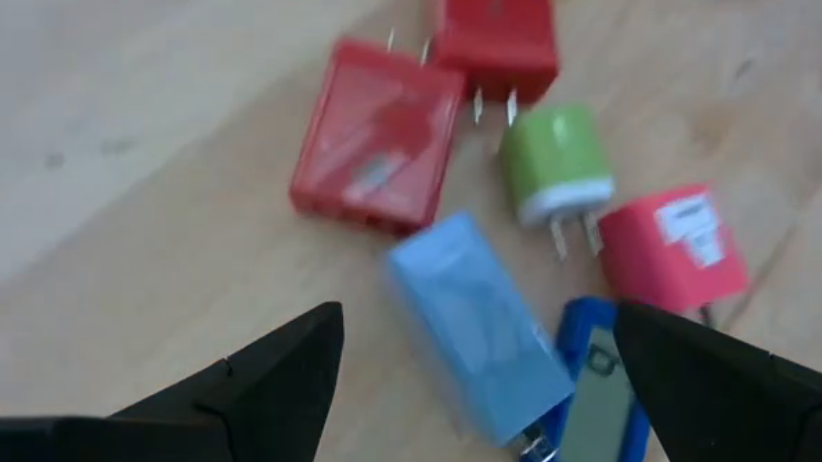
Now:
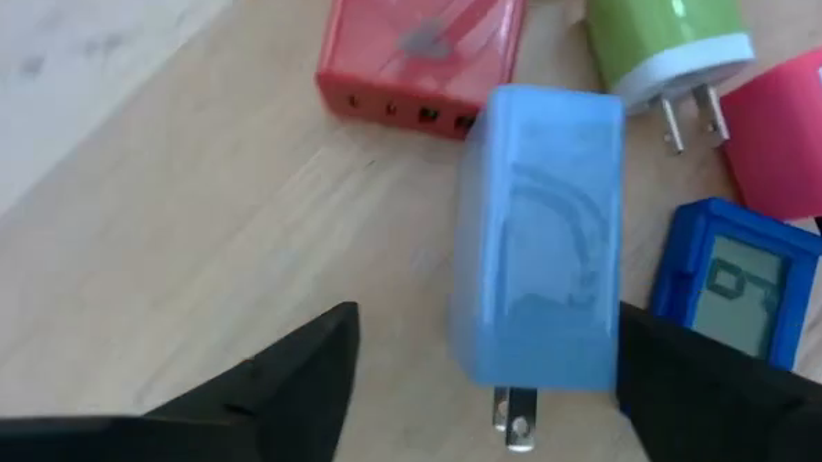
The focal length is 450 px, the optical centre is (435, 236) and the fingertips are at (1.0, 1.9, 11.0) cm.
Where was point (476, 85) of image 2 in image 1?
[410, 203]
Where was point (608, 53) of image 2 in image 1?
[516, 180]
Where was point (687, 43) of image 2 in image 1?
[569, 180]
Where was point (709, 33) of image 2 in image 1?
[585, 173]
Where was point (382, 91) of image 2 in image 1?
[339, 204]
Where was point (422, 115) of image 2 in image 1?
[368, 220]
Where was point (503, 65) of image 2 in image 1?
[430, 190]
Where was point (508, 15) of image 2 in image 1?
[436, 154]
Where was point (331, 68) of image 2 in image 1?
[301, 185]
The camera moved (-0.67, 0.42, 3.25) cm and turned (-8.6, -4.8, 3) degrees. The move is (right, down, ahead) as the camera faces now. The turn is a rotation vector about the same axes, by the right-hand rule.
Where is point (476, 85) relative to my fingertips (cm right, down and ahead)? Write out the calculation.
Same point in image 1: (410, 203)
Lens distortion: small
With the camera's turn undone = (410, 203) rotated by (8.6, 4.8, -3) degrees = (444, 134)
Disparity in y = 134 − 85 = 49 px
Pixels from centre = 134 − 236 = -102 px
Depth = (focal length × move down − pixels from centre × move ahead) / disparity = (450 × 0.42 − (-102) × 3.25) / 49 = (189 − (-331.5)) / 49 = 520.5 / 49 = 10.6 cm
Right of the camera = (x − centre x) × depth / focal length = (476 − 435) × 10.6 / 450 = 1.0 cm
Down from the camera = (y − centre y) × depth / focal length = (85 − 236) × 10.6 / 450 = -3.6 cm
From the fingertips = (right, down, depth) − fingertips = (1.0, -3.6, 10.6) − (1.0, 1.9, 11.0) = (0.0, -5.5, -0.4) cm
Would closing now pinch that exact spot? no
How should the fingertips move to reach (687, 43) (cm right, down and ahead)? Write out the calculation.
Same point in image 1: (569, 180)
Lens distortion: small
With the camera's turn undone = (569, 180) rotated by (8.6, 4.8, -3) degrees = (611, 98)
Disparity in x = 611 − 687 = -76 px
Pixels from centre = 611 − 435 = 176 px
Depth = (focal length × move right − pixels from centre × move ahead) / disparity = (450 × (-0.67) − 176 × 3.25) / (-76) = (-301.5 − 572) / (-76) = -873.5 / (-76) = 11.5 cm
Right of the camera = (x − centre x) × depth / focal length = (687 − 435) × 11.5 / 450 = 6.4 cm
Down from the camera = (y − centre y) × depth / focal length = (43 − 236) × 11.5 / 450 = -4.9 cm
From the fingertips = (right, down, depth) − fingertips = (6.4, -4.9, 11.5) − (1.0, 1.9, 11.0) = (5.4, -6.8, 0.5) cm
Would closing now pinch that exact spot? no
